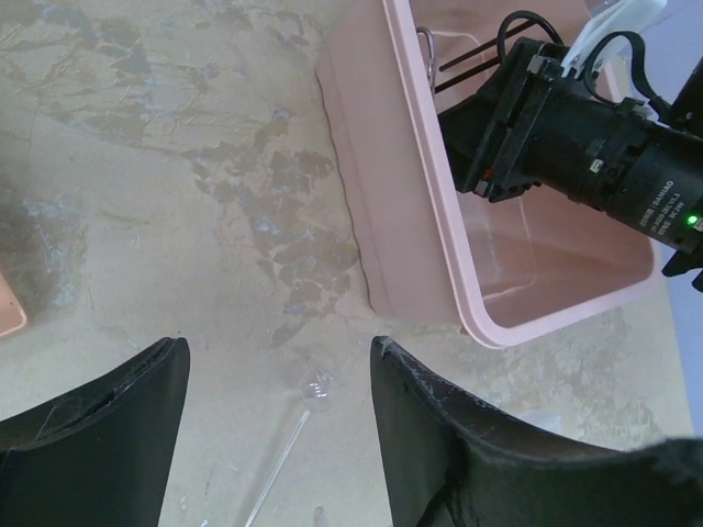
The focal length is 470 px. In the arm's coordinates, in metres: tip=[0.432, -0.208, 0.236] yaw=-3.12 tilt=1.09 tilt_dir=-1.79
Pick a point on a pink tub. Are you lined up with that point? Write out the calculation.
Pink tub: pixel (516, 266)
Where the gripper would land if lowered straight down: (163, 358)
Offset right in the image ≈ 0.337 m
Offset up in the image ≈ 0.094 m
Image right, in the arm's axes = (cos(yaw), sin(yaw)) = (cos(-3.12), sin(-3.12)) = (-1.000, -0.022)
Image up, in the arm's axes = (-sin(yaw), cos(yaw)) = (0.022, -1.000)
Move = offset right · image right + offset up · image up = 0.337 · (-1.000, -0.022) + 0.094 · (0.022, -1.000) = (-0.335, -0.101) m
Target = tip + move = (0.432, -0.208) + (-0.335, -0.101) = (0.097, -0.309) m
Length of the move = √((-0.335)² + (-0.101)²) = 0.350 m
Lined up (within 0.02 m)? 0.350 ≥ 0.02, so no
